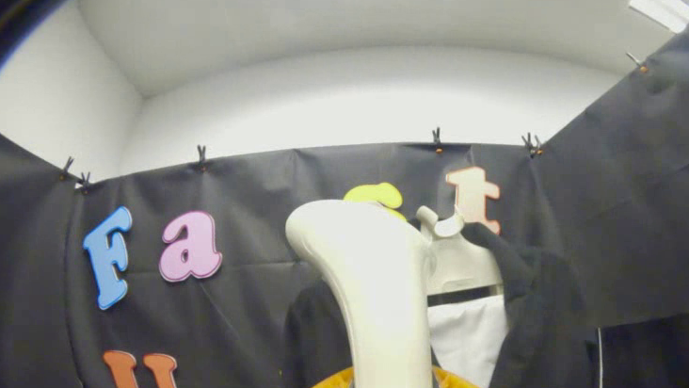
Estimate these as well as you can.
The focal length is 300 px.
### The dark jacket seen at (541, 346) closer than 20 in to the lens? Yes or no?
yes

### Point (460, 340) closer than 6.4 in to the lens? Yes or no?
no

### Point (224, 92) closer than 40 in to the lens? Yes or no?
no

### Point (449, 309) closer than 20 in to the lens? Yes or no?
yes

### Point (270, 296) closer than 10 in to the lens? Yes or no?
no

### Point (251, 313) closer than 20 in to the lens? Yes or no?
no

